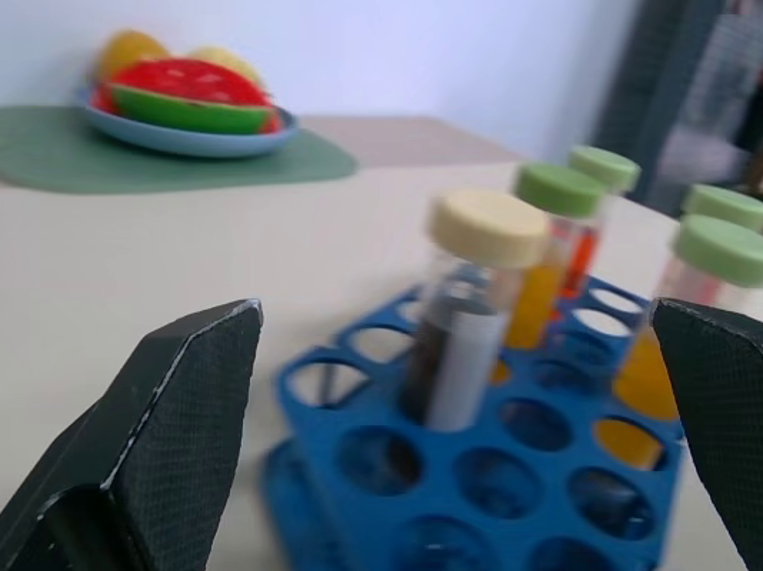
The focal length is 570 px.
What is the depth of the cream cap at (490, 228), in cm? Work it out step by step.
True size ≈ 3.6 cm
Edge pixels: (433, 209), (545, 246)
Size in pixels = √((545 - 433)² + (246 - 209)²) = 118 px
Distance from the camera = focal length × true size / size in pixels = 570 × 3.6 / 118 = 17.4 cm
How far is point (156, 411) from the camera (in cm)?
6.4
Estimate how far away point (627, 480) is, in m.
0.178
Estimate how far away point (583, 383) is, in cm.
22.6
